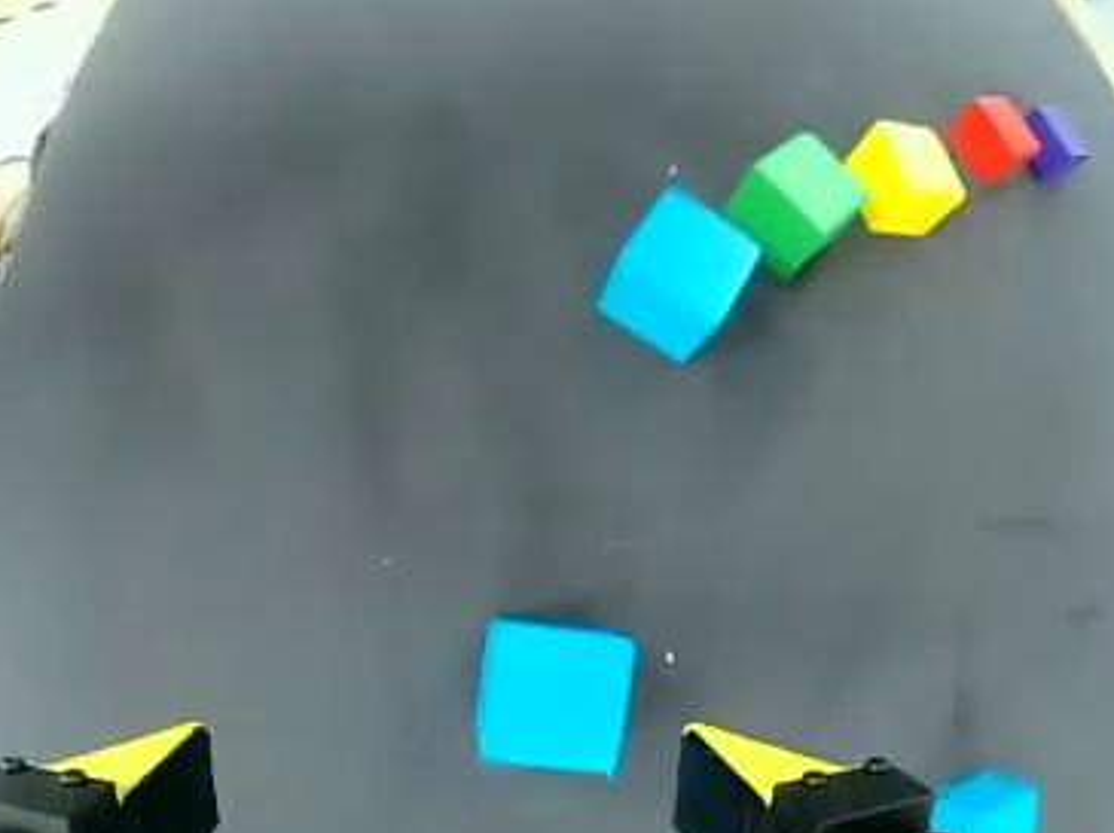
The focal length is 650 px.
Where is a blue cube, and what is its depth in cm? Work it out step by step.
Pixel: (553, 697)
Endpoints: (481, 688), (627, 707)
Span in the image = √((627 - 481)² + (707 - 688)²) = 147 px
Actual span ≈ 3.1 cm
Distance = focal length · actual span / span in the image = 650 · 3.1 / 147 = 13.7 cm
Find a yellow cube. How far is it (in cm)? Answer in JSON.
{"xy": [898, 163], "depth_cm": 15.3}
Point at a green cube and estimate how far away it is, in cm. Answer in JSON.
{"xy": [798, 196], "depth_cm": 14.8}
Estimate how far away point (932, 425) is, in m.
0.17
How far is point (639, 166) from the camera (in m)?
0.18
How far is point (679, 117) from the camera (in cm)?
18.2
